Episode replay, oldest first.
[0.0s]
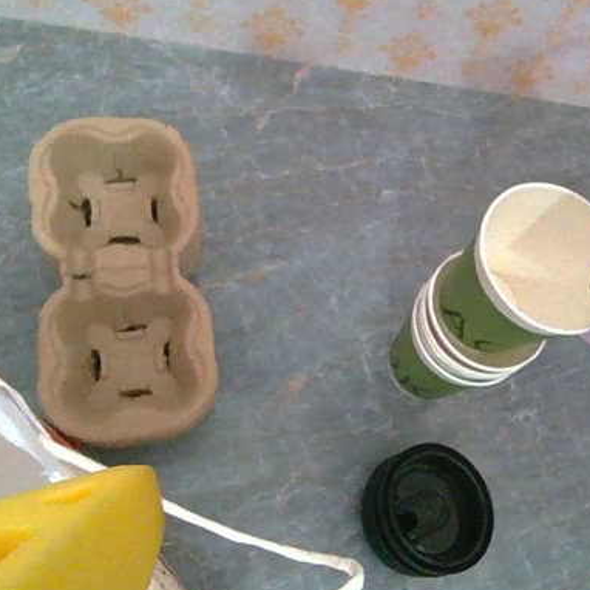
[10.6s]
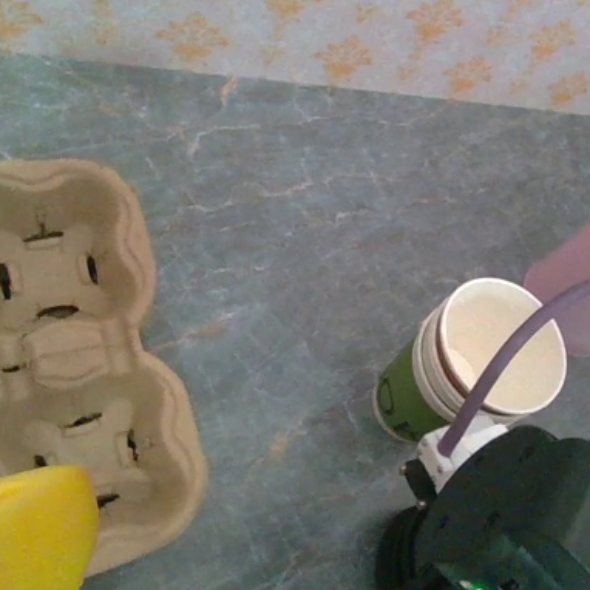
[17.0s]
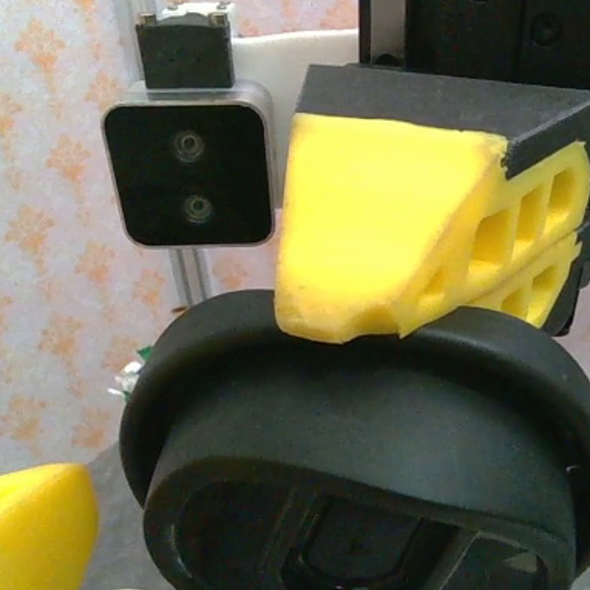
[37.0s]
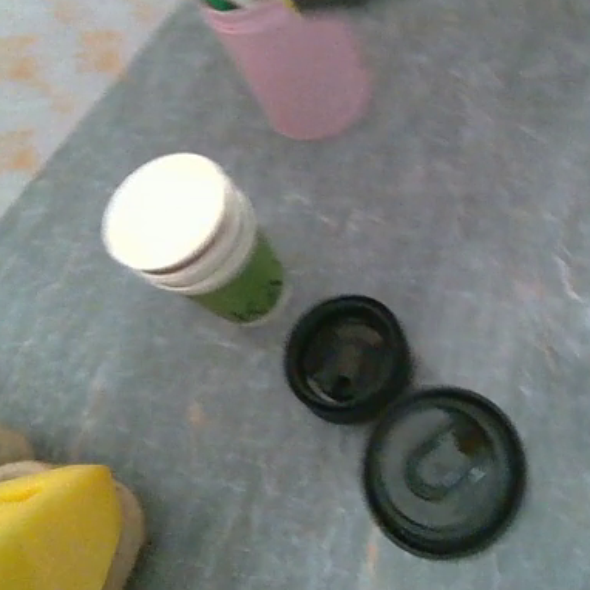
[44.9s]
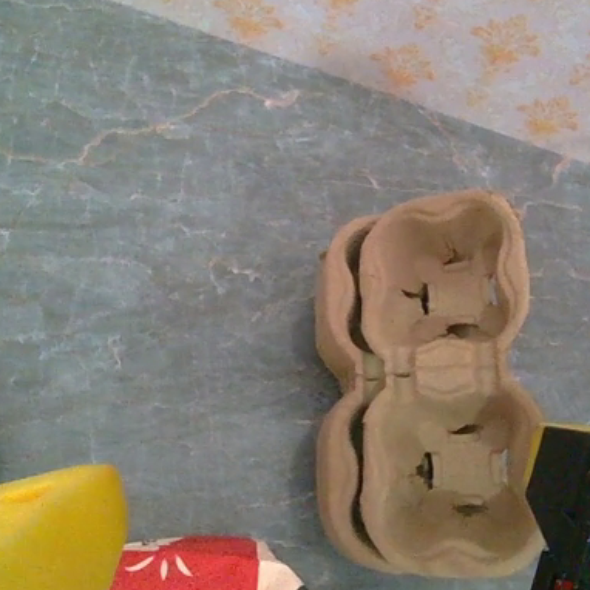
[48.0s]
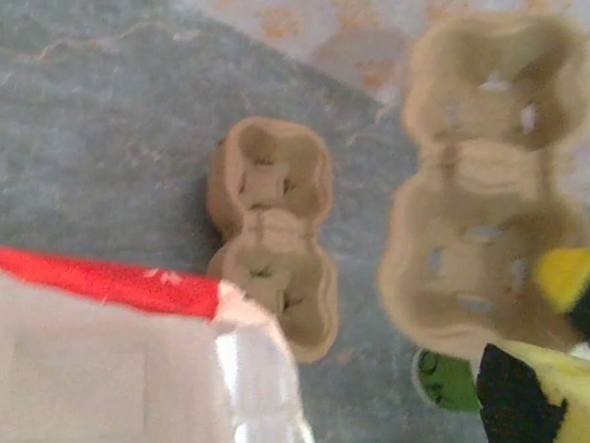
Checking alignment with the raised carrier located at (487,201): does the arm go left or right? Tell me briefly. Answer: The answer is right.
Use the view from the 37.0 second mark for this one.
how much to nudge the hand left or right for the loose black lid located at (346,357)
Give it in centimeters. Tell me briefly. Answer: About 3.0 centimeters left, I think.
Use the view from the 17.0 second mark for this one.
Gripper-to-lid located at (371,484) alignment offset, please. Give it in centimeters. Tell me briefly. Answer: I'd say 0.2 centimeters left and 1.5 centimeters up.
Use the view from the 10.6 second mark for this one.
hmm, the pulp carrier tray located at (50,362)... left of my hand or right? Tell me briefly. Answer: I'd say left.
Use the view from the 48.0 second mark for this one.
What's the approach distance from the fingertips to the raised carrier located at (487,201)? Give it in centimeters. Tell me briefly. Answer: About 19.4 centimeters, forward only.
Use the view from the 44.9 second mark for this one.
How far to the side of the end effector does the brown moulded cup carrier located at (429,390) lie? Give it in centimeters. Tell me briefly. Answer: 2.5 centimeters right or so.
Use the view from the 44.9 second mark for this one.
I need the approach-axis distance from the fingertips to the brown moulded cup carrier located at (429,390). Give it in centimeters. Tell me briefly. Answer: 22.1 centimeters in the pointing direction.
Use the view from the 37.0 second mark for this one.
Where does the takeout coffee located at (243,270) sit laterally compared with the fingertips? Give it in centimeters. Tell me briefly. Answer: Close to 10.3 centimeters left.
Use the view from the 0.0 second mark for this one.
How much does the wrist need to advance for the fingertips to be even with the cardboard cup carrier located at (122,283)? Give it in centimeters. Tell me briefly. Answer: I'd say 27.6 centimeters.
